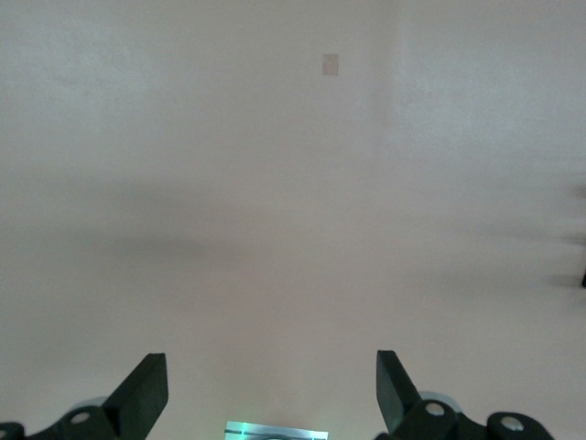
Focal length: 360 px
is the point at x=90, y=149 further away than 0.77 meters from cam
no
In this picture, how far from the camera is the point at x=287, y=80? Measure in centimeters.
52.5
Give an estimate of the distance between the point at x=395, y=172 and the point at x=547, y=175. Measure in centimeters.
24.3
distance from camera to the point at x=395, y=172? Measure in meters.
0.558
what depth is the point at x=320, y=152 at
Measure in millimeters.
551
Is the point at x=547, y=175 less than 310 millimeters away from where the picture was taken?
no
